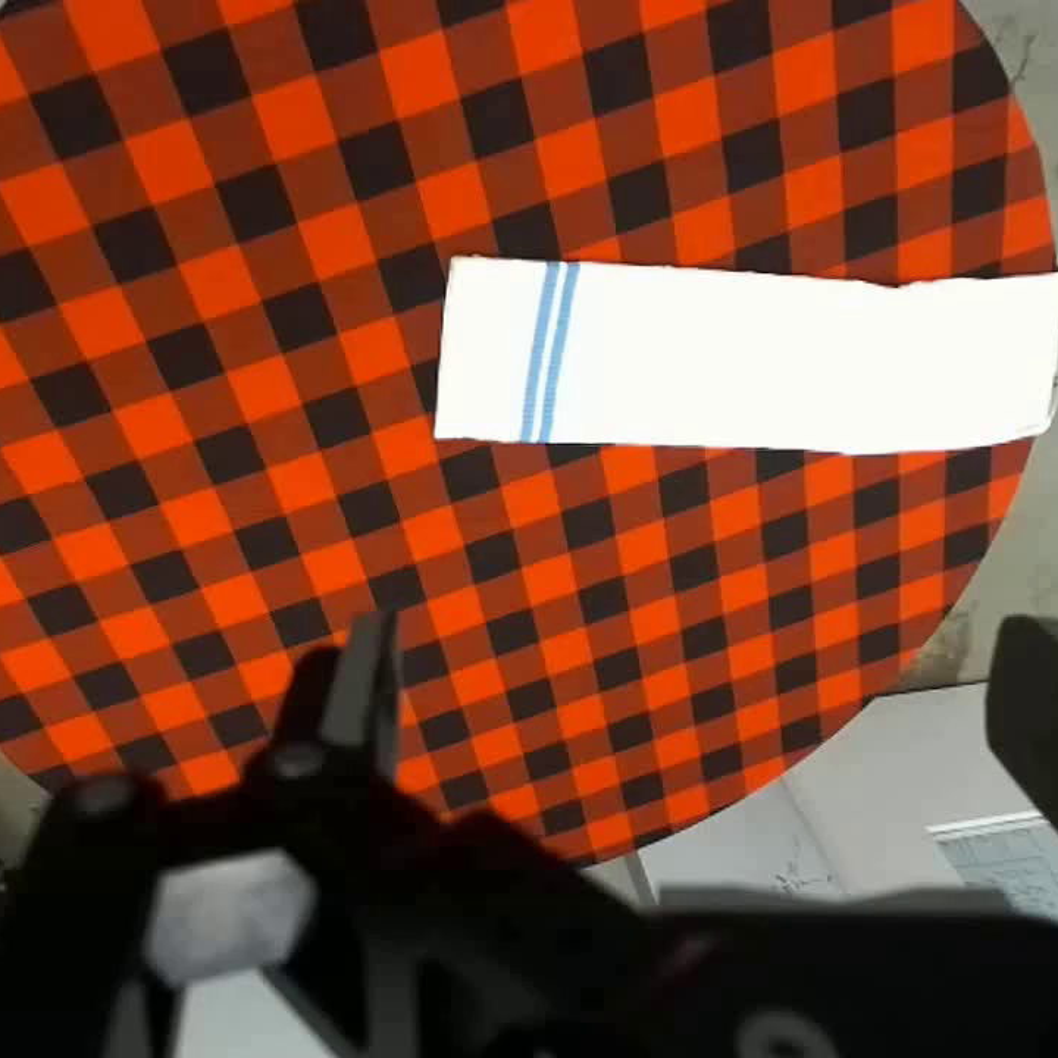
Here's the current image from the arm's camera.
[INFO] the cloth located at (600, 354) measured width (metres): 0.14
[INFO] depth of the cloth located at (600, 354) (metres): 0.78
